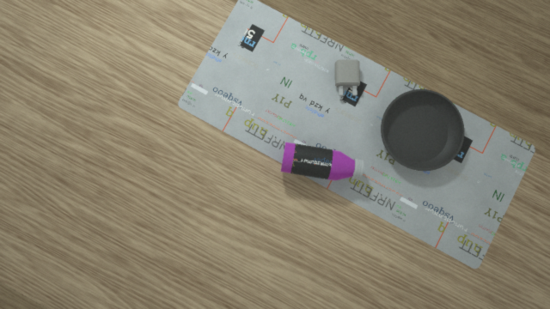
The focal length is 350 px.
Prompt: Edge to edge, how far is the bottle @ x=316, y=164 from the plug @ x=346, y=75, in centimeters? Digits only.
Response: 9.0

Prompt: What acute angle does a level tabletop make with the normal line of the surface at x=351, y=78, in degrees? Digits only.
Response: 87

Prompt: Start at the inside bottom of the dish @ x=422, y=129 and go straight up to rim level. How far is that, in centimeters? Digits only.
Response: 2.1

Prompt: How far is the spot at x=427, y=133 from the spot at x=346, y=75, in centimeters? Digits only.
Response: 16.0

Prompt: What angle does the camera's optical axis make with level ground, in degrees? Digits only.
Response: 84

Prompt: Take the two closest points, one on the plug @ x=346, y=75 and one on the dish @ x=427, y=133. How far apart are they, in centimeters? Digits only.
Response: 5.0

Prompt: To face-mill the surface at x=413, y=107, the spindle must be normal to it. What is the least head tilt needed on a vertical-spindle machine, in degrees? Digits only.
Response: 0

